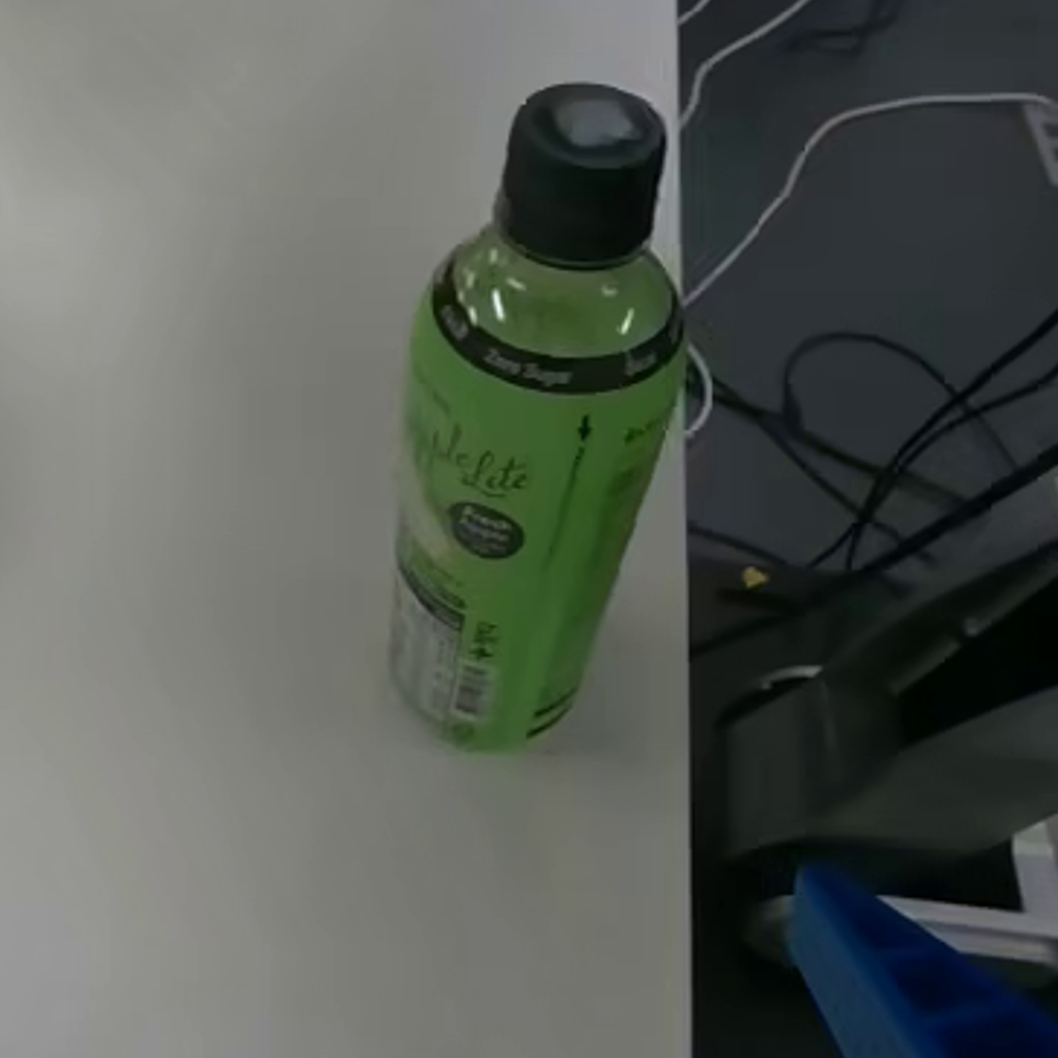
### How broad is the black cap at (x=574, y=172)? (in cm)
Something like 2.9cm.

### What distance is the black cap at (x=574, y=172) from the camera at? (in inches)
Around 8.3in.

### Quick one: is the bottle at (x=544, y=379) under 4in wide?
yes

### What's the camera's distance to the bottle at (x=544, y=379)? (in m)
0.237m.

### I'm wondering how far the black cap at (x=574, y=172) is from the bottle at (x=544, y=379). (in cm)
Close to 4.3cm.

